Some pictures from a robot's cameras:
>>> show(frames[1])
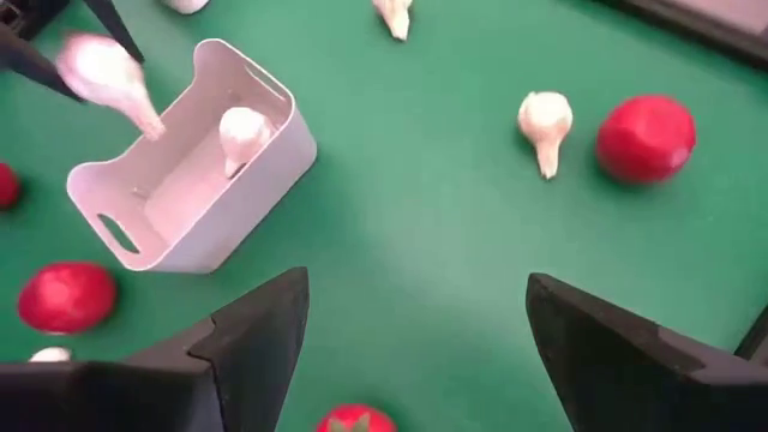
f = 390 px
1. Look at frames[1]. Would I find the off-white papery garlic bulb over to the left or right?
left
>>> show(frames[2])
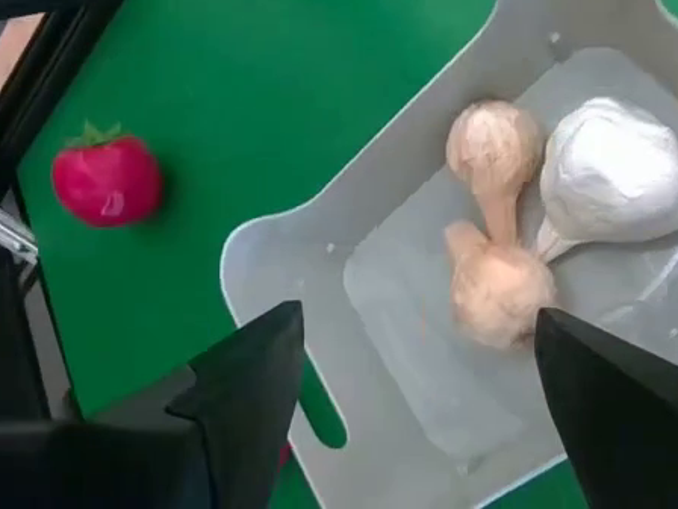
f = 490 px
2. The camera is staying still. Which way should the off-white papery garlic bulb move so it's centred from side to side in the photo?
left
